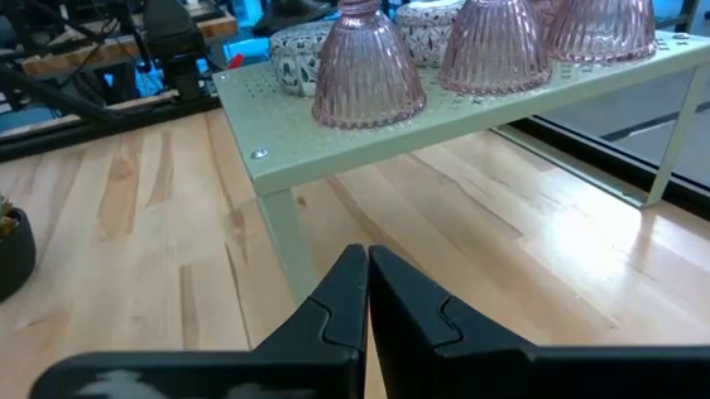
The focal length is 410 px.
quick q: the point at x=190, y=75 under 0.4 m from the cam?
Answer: No.
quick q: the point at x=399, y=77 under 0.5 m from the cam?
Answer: Yes.
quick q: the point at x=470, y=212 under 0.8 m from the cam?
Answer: Yes.
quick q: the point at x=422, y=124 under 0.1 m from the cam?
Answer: No.
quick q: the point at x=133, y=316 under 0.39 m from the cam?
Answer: Yes.
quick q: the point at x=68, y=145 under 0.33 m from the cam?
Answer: No.
